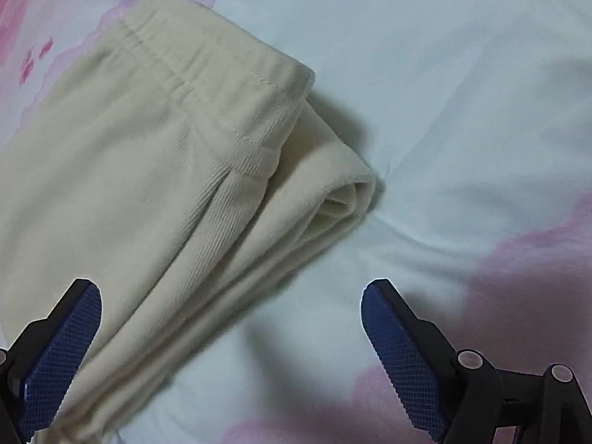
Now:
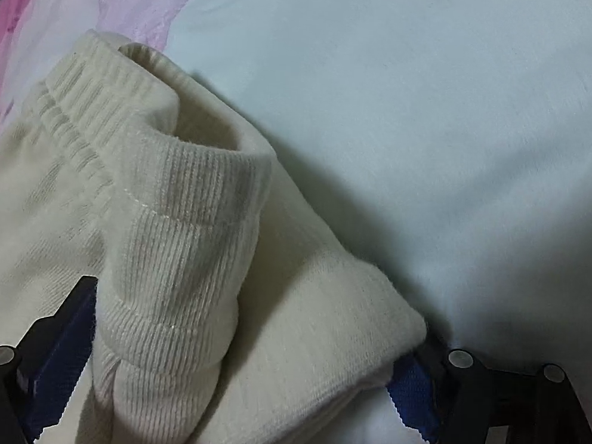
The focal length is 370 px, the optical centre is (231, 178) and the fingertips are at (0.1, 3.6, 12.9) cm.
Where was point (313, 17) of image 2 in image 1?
[323, 3]
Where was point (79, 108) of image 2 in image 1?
[159, 36]
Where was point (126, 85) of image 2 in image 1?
[204, 25]
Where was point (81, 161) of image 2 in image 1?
[161, 69]
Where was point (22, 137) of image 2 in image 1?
[103, 57]
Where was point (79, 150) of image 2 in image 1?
[158, 62]
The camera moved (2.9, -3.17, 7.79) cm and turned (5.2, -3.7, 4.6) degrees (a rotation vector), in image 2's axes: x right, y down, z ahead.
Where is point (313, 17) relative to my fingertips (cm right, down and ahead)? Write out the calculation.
Match in image 1: (323, 3)
Lens distortion: too large to triangulate
Depth by eye ≈ 12.2 cm
Right of the camera ≈ 2.9 cm
Down from the camera ≈ -5.8 cm
Offset = (right, down, depth) - fingertips = (2.9, -5.8, 12.2) - (0.1, 3.6, 12.9) = (2.8, -9.4, -0.7) cm
If I closed now, would that point be between the fingertips? no
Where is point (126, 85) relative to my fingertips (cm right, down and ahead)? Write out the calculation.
Match in image 1: (204, 25)
Lens distortion: small
Corrected for the turn = (204, 25) rotated by (-5.2, 3.7, -4.6) degrees = (218, 65)
Shift in x = 218 - 126 = 92 px
Pixels from centre = 218 - 231 = -13 px
Depth = (focal length * move right - pixels from centre * move ahead) / shift = (370 * 2.9 - (-13) * 7.79) / 92 = (1073 - (-101.27)) / 92 = 1174.27 / 92 = 12.8 cm
Right of the camera ≈ -3.8 cm
Down from the camera ≈ -3.4 cm
Offset = (right, down, depth) - fingertips = (-3.8, -3.4, 12.8) - (0.1, 3.6, 12.9) = (-3.9, -7.0, -0.1) cm
If I closed now, would that point be between the fingertips? no
